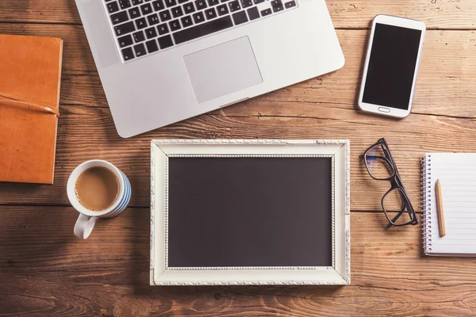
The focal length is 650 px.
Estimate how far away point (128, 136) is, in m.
0.982
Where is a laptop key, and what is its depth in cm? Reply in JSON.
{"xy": [203, 29], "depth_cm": 97.3}
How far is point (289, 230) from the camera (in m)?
0.960
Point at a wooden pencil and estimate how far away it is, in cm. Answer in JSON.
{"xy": [440, 209], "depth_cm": 98.5}
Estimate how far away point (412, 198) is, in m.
1.008
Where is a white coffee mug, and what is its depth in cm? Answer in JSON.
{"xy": [94, 215], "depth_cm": 90.9}
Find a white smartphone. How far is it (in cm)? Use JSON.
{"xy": [391, 66], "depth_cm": 99.9}
